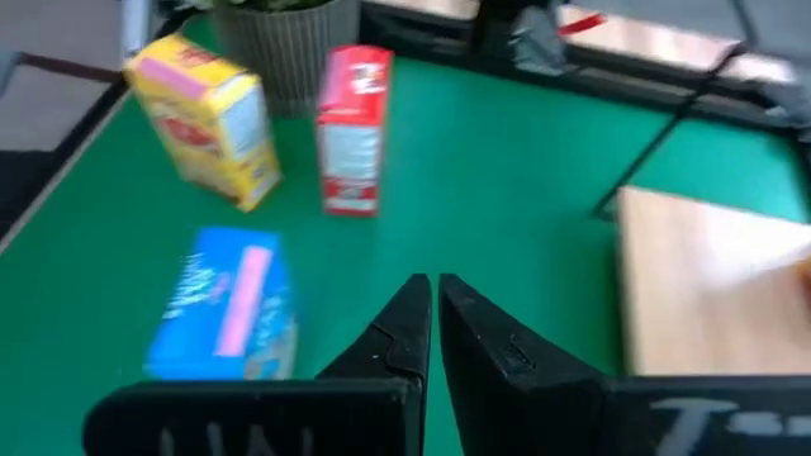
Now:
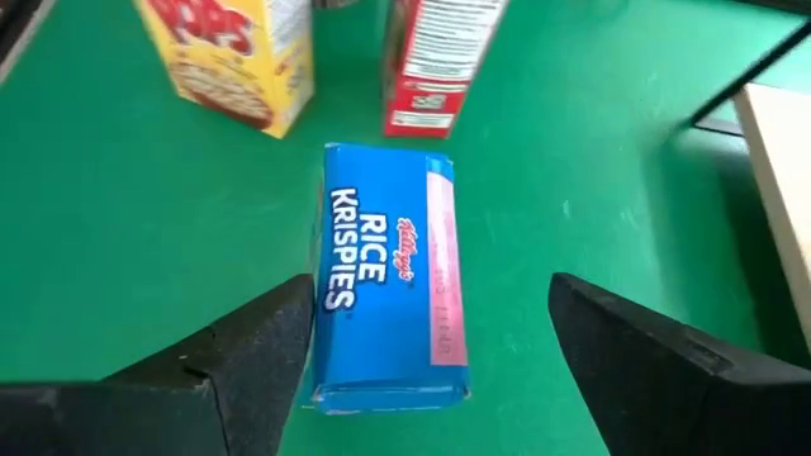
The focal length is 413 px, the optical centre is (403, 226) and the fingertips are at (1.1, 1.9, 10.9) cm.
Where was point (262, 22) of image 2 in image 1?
[226, 141]
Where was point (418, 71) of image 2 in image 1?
[336, 173]
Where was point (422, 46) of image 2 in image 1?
[334, 158]
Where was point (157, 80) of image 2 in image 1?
[169, 168]
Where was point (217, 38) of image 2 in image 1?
[202, 147]
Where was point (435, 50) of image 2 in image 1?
[344, 160]
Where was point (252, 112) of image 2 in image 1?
[229, 192]
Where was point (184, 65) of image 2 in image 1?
[185, 160]
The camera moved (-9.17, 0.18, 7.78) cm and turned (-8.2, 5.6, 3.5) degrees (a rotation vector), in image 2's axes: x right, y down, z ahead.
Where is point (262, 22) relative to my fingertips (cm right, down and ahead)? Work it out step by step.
Same point in image 1: (226, 141)
Lens distortion: small
Without the rotation = (226, 141) rotated by (8.2, -5.6, -3.5) degrees = (160, 84)
Shift in x = 160 − 262 = -102 px
Pixels from centre = 160 − 403 = -243 px
Depth = (focal length × move right − pixels from centre × move ahead) ÷ shift = (413 × (-9.17) − (-243) × 7.78) ÷ (-102) = (-3787.21 − (-1890.54)) ÷ (-102) = -1896.67 ÷ (-102) = 18.6 cm
Right of the camera = (x − centre x) × depth ÷ focal length = (262 − 403) × 18.6 ÷ 413 = -6.4 cm
Down from the camera = (y − centre y) × depth ÷ focal length = (22 − 226) × 18.6 ÷ 413 = -9.2 cm
From the fingertips = (right, down, depth) − fingertips = (-6.4, -9.2, 18.6) − (1.1, 1.9, 10.9) = (-7.5, -11.1, 7.7) cm
Would the fingertips close on that exact spot? no
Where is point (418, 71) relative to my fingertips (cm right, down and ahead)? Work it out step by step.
Same point in image 1: (336, 173)
Lens distortion: small
Without the rotation = (336, 173) rotated by (8.2, -5.6, -3.5) degrees = (286, 115)
Shift in x = 286 − 418 = -132 px
Pixels from centre = 286 − 403 = -117 px
Depth = (focal length × move right − pixels from centre × move ahead) ÷ shift = (413 × (-9.17) − (-117) × 7.78) ÷ (-132) = (-3787.21 − (-910.26)) ÷ (-132) = -2876.95 ÷ (-132) = 21.8 cm
Right of the camera = (x − centre x) × depth ÷ focal length = (418 − 403) × 21.8 ÷ 413 = 0.8 cm
Down from the camera = (y − centre y) × depth ÷ focal length = (71 − 226) × 21.8 ÷ 413 = -8.2 cm
From the fingertips = (right, down, depth) − fingertips = (0.8, -8.2, 21.8) − (1.1, 1.9, 10.9) = (-0.3, -10.1, 10.9) cm
Would the fingertips close on that exact spot? no
